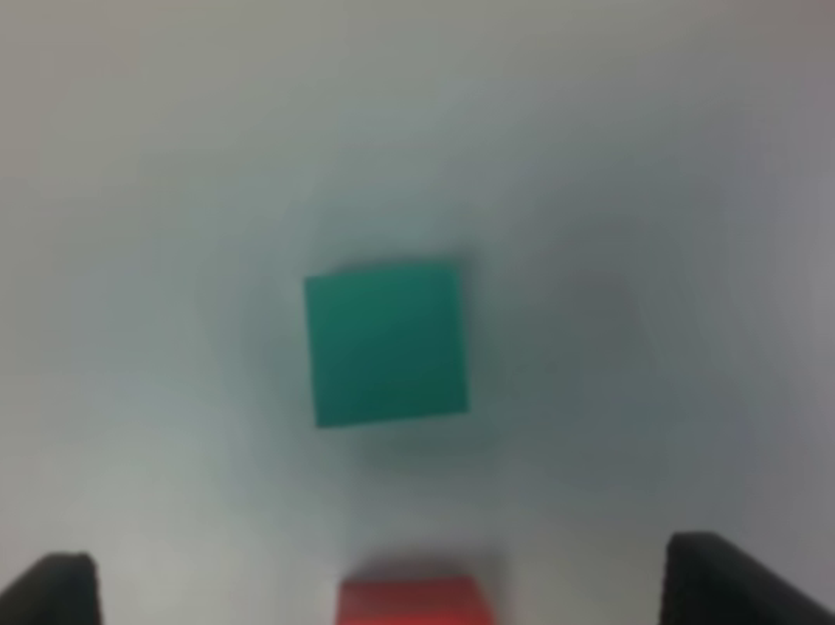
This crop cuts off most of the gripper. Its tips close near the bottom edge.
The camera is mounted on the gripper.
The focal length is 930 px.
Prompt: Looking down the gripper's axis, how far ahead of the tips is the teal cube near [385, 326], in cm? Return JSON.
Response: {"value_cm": 11.6}

